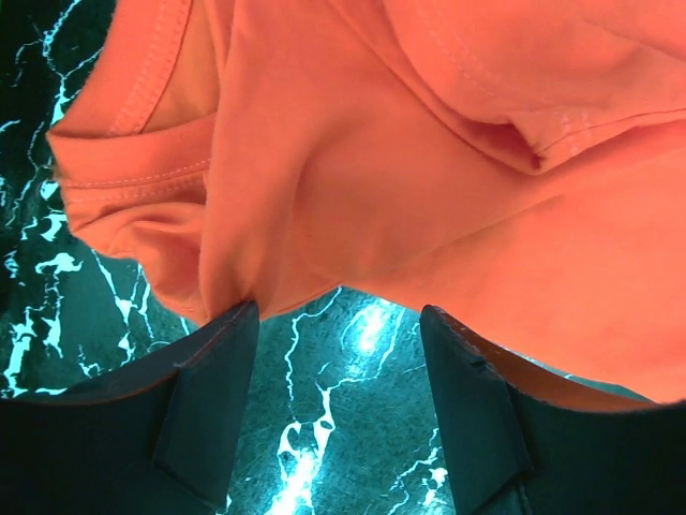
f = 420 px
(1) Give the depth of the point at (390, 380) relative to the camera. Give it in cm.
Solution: Close to 20.5 cm.
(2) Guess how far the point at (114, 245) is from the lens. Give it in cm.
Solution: About 17.6 cm from the camera.
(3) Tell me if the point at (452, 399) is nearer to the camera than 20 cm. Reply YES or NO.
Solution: YES
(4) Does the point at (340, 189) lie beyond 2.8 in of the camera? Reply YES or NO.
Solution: YES
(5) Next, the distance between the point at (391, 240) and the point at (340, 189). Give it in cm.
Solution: Approximately 2.8 cm.
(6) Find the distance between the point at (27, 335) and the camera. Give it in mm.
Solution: Roughly 209 mm.
